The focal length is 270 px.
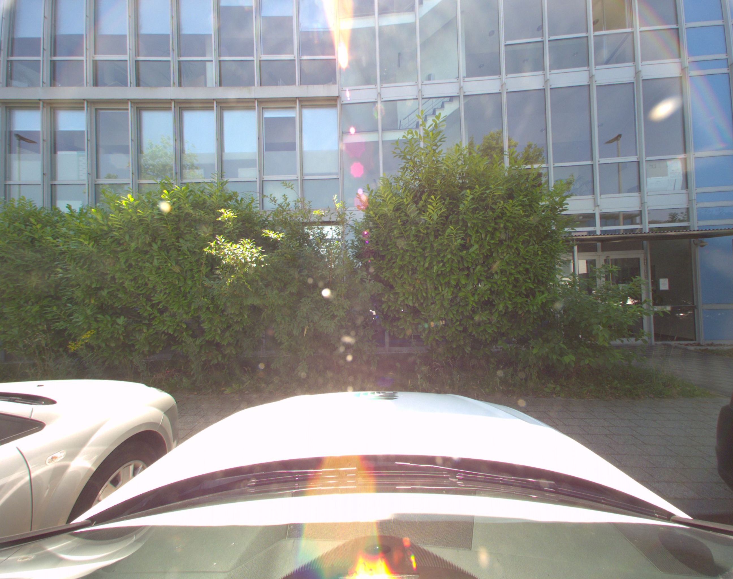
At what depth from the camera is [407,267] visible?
3.88m

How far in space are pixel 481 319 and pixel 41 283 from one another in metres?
6.95

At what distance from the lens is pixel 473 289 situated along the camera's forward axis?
12.5 ft

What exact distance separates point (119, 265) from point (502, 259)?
5455 millimetres

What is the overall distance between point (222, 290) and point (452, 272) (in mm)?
2967

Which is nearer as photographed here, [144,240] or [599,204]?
[144,240]

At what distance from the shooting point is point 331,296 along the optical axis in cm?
367

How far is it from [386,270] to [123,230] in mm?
3896

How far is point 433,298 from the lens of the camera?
384 cm

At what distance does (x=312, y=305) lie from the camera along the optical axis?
3630 millimetres

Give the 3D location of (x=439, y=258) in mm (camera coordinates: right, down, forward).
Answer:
(914, -389, 3720)

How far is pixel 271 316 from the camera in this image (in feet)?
13.9

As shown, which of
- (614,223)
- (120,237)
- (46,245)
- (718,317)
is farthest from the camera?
(614,223)

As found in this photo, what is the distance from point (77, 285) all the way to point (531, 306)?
7284mm

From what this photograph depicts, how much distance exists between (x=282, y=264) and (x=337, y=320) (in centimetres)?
121

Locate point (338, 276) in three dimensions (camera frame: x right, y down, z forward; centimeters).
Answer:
(-44, -15, 372)

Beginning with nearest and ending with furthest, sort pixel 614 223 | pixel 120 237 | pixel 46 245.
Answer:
pixel 120 237 → pixel 46 245 → pixel 614 223

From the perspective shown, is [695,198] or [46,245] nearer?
[46,245]

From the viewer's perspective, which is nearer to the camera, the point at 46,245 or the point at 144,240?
the point at 144,240

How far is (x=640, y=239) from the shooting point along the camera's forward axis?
294 inches

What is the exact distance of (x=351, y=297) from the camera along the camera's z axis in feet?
13.2

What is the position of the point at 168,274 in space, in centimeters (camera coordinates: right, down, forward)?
(-286, -19, 386)

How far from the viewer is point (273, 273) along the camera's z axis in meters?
3.56
